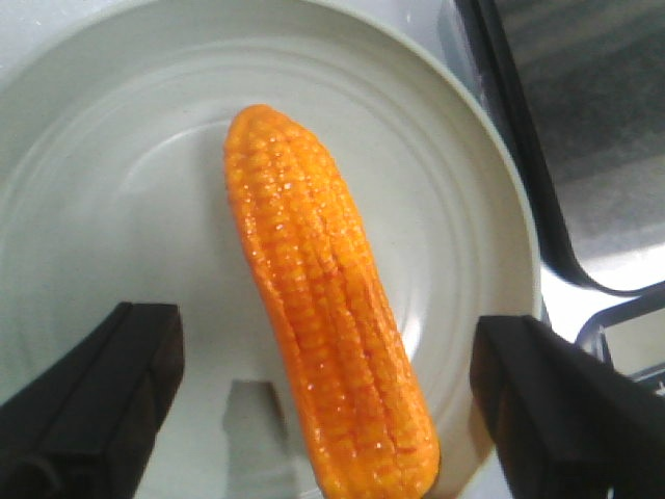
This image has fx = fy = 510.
<question>Pick the nearer of the spot at 448,267 and the spot at 68,382.</question>
<answer>The spot at 68,382</answer>
<question>depth from camera for the spot at 550,321
[centimeters] Roughly is fine.</question>
<answer>18 cm</answer>
<question>Estimate, in the real 3D scene, the distance from the spot at 68,382 to the spot at 364,482. [centimeters] Roughly is fine.</question>
<answer>10 cm</answer>
<question>Estimate the distance between the camera and the spot at 447,443. [centimeters] Roughly is fine.</question>
<answer>18 cm</answer>
<question>Does the gap between the lens and the spot at 483,47 exceed 30 cm?</question>
<answer>No</answer>
<question>Determine whether the spot at 364,482 is positioned farther from the camera than the spot at 325,41.</question>
<answer>No</answer>
<question>Checking: how far is the spot at 483,47 from the spot at 550,321 (centimeters)? Roughly is fine.</question>
<answer>10 cm</answer>
